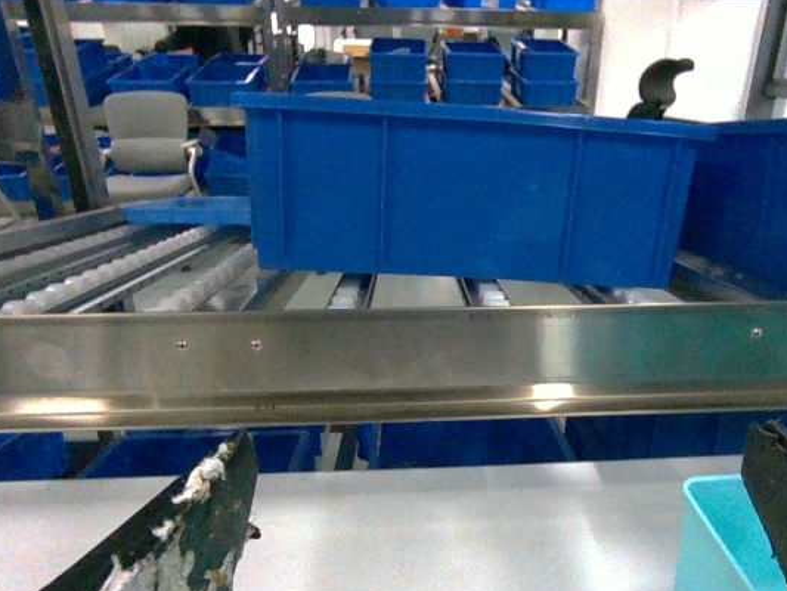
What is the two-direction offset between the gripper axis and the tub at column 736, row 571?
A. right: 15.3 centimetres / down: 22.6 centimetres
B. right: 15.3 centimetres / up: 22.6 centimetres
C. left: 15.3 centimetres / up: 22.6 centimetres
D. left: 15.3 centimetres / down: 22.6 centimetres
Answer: A
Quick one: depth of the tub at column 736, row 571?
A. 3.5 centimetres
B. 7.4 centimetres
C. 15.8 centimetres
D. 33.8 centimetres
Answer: D
